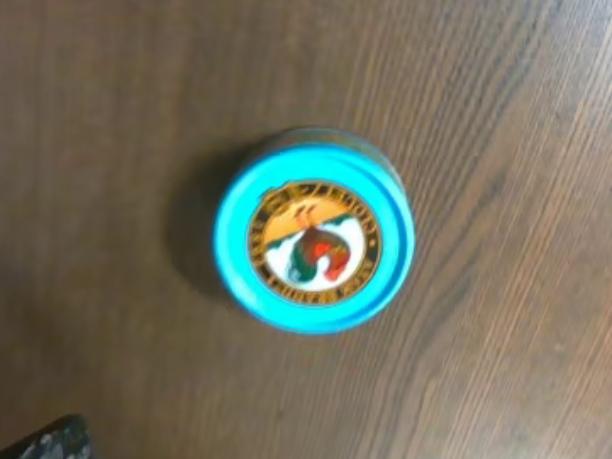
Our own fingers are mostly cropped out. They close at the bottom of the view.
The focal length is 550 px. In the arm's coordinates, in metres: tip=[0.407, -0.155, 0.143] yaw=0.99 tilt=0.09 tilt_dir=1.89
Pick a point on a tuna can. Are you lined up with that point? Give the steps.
Tuna can: pixel (314, 224)
Going straight down, the gripper lands at: (367, 229)
Offset right in the picture ≈ -0.018 m
Offset up in the picture ≈ 0.002 m
Picture right, in the arm's axes = (cos(yaw), sin(yaw)) = (cos(0.99), sin(0.99)) = (0.549, 0.836)
Picture up, in the arm's axes = (-sin(yaw), cos(yaw)) = (-0.836, 0.549)
Move = offset right × picture right + offset up × picture up = -0.018 × (0.549, 0.836) + 0.002 × (-0.836, 0.549) = (-0.012, -0.014) m
New position = tip + move = (0.407, -0.155) + (-0.012, -0.014) = (0.395, -0.169) m
Distance to move = √((-0.012)² + (-0.014)²) = 0.018 m
Lined up (within 0.02 m)? 0.018 < 0.02, so yes
